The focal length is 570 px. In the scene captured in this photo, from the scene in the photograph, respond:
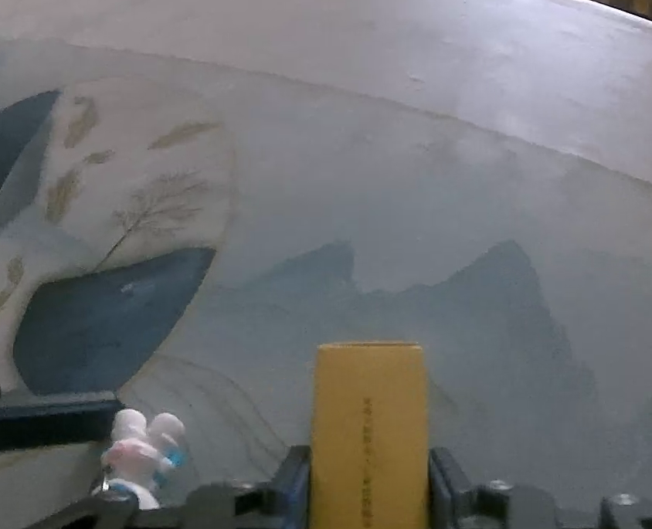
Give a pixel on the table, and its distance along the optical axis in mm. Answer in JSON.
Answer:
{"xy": [462, 108], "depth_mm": 250}

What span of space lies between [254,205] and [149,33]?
0.177 m

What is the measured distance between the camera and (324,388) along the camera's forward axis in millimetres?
127

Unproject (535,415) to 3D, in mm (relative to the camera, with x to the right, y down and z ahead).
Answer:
(62, 44, 158)

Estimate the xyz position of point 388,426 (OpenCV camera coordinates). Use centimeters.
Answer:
(1.3, 3.5, 12.1)

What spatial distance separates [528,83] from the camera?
10.27 inches

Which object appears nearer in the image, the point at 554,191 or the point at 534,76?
the point at 554,191

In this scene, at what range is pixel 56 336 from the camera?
0.191 meters

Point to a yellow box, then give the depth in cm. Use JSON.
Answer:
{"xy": [369, 467], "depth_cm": 11.6}

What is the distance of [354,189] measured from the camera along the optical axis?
22.1 cm

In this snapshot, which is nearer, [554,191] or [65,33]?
[554,191]

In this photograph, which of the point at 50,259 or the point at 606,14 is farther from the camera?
the point at 606,14

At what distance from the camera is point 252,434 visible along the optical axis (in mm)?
163

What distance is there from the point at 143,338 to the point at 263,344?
0.042 m

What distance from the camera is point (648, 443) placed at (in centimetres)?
14.8

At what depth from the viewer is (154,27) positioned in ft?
1.069

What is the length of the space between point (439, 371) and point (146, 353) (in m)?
0.095

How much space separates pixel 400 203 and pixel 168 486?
5.09 inches

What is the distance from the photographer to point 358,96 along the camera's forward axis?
25.9cm
